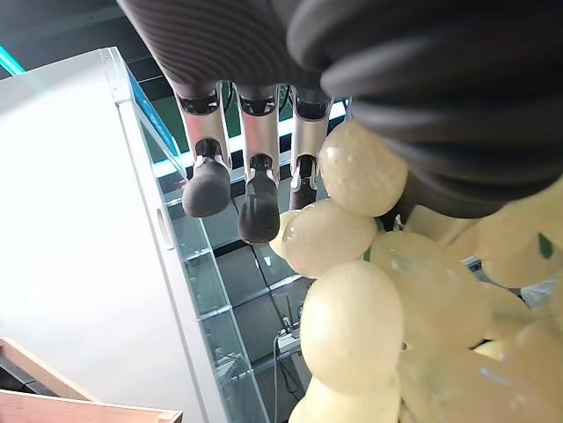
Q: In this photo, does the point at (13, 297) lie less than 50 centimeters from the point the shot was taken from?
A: Nope
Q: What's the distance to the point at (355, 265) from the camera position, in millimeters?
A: Approximately 73 millimeters
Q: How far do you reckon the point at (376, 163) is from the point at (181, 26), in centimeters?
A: Approximately 5.3 centimeters
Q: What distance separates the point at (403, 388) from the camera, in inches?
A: Approximately 3.0 inches
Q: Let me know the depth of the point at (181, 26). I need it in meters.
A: Approximately 0.059 meters
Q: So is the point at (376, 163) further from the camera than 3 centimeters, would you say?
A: Yep
